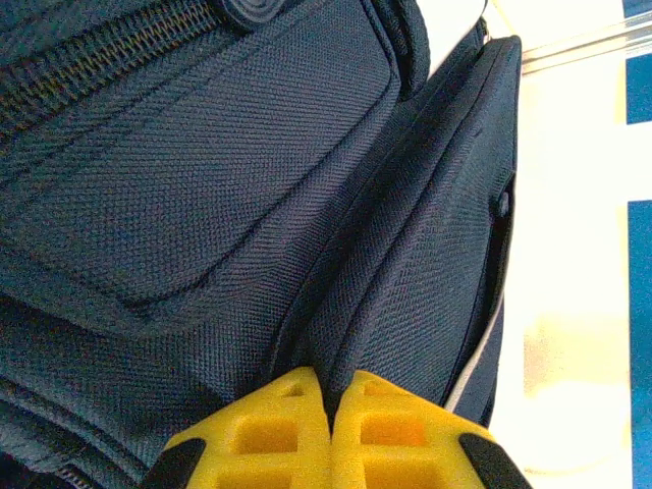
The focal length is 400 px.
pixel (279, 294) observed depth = 4.0 inches
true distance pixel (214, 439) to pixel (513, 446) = 25.2 inches
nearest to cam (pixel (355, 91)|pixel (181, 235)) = Pixel (181, 235)
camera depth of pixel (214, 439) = 2.5 inches
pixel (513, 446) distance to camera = 22.5 inches
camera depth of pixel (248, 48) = 3.5 inches
